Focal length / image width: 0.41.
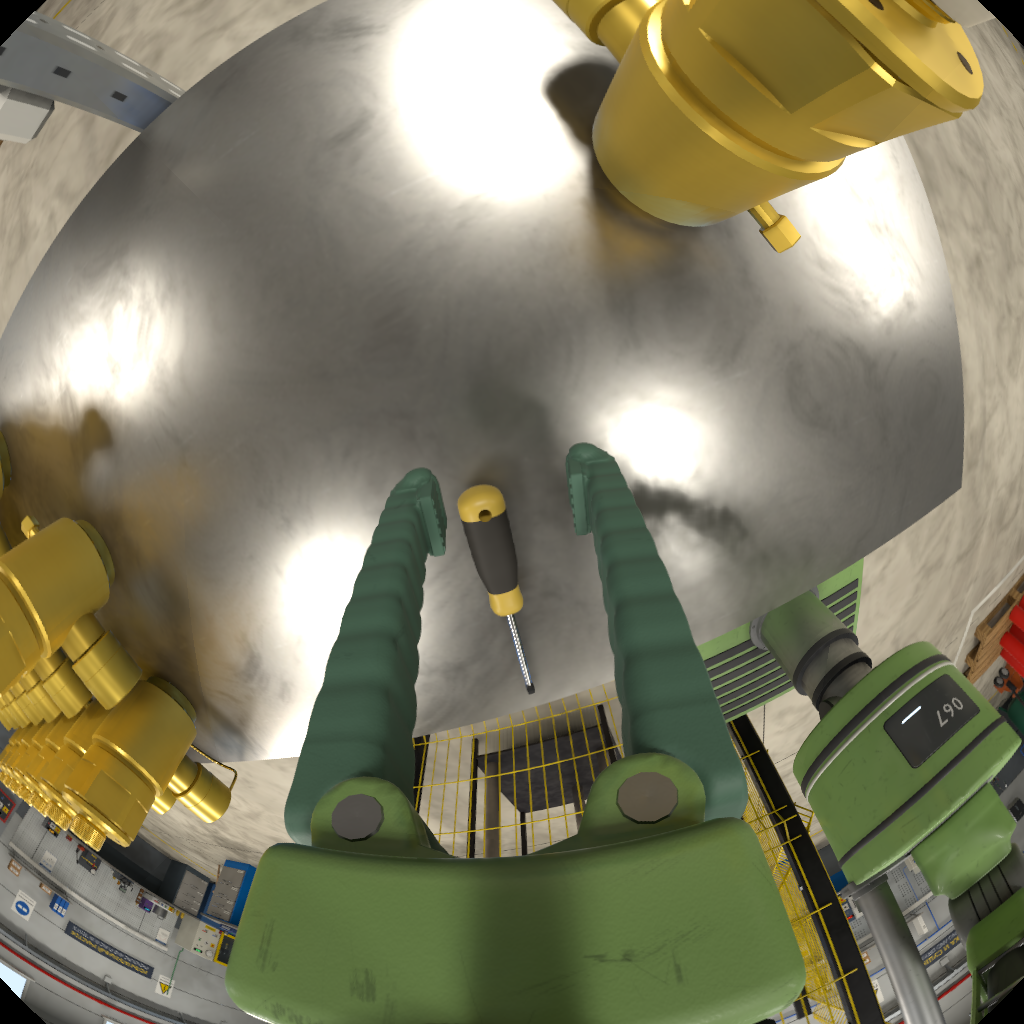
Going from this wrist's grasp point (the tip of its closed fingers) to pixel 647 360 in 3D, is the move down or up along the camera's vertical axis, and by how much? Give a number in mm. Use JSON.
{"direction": "up", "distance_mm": 94}

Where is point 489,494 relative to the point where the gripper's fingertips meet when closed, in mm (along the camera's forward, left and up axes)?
(41, 11, 0)

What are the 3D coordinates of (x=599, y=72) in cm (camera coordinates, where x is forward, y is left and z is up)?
(17.7, -6.4, 32.0)

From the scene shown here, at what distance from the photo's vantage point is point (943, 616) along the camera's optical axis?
159.0 cm

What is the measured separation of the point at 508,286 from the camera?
0.809ft

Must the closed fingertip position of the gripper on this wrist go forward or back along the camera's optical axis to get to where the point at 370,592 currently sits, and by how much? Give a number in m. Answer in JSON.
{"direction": "back", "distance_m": 0.107}

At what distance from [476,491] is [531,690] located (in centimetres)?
20.9

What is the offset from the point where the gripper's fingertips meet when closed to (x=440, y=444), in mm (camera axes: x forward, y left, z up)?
(53, 46, 36)

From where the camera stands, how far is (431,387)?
27.1 centimetres

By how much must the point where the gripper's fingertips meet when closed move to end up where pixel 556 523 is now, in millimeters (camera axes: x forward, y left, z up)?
(79, -37, -20)

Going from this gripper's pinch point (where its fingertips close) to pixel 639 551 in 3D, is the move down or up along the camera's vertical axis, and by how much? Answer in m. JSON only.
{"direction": "down", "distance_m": 0.023}

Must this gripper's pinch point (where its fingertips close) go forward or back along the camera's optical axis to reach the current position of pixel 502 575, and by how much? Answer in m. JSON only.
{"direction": "forward", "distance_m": 0.063}

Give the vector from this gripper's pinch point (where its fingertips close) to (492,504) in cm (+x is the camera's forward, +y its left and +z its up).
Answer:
(4.0, 0.9, -0.6)

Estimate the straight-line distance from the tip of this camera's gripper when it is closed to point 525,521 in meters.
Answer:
0.081

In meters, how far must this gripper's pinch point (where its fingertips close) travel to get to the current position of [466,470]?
0.070

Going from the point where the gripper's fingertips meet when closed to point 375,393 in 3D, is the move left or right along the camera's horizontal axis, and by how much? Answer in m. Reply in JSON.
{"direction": "left", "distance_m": 0.091}

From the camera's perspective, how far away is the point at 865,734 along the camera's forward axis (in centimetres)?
36.9

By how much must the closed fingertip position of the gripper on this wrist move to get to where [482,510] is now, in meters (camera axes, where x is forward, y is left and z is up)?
(0.060, 0.017, -0.010)

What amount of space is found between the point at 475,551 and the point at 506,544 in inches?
0.87

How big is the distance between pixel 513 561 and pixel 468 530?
0.041 m
